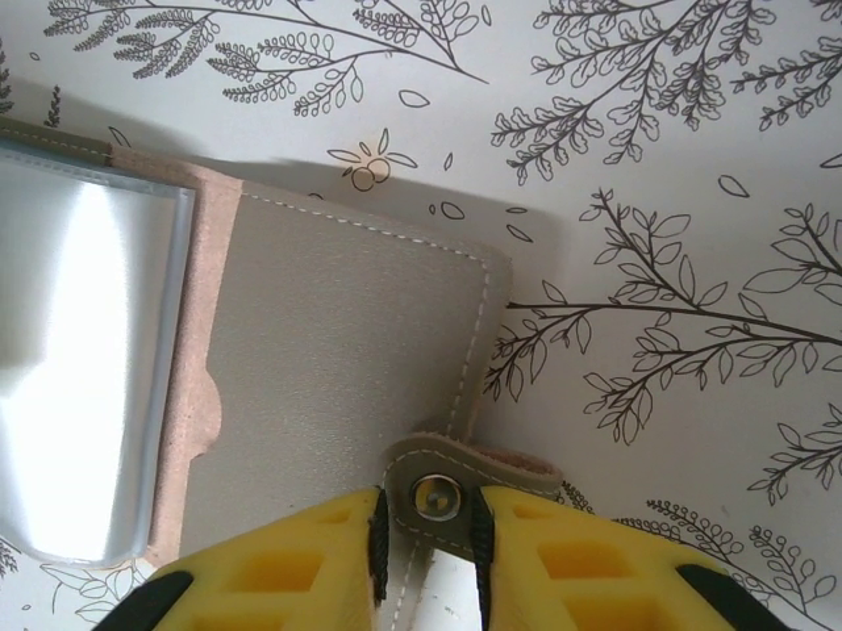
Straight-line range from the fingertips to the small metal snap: 0.3 centimeters.
